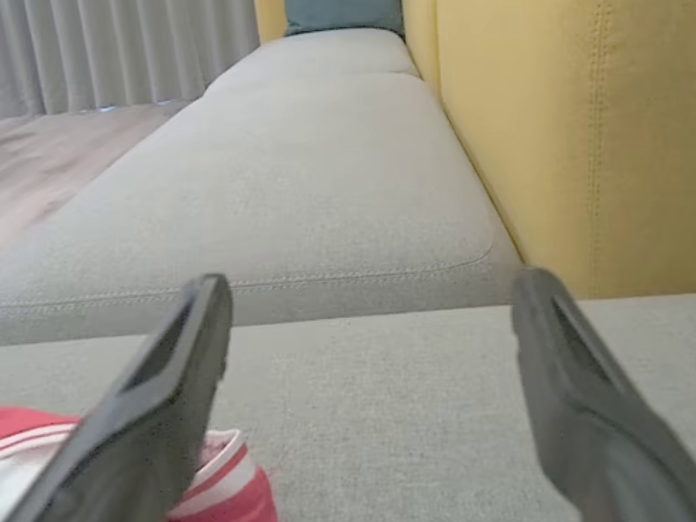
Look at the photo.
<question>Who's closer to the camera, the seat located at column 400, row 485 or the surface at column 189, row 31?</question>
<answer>The seat located at column 400, row 485 is the nearer one.</answer>
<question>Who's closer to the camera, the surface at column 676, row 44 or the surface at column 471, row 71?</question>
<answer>The surface at column 676, row 44 is the nearer one.</answer>
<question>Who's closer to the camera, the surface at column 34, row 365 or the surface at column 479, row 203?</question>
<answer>The surface at column 34, row 365 is the nearer one.</answer>
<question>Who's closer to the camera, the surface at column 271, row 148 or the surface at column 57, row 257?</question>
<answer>The surface at column 57, row 257 is the nearer one.</answer>
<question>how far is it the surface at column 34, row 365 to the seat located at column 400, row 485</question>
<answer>Estimated: 26.8 centimeters.</answer>
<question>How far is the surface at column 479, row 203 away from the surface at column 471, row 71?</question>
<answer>roughly 33.4 centimeters</answer>
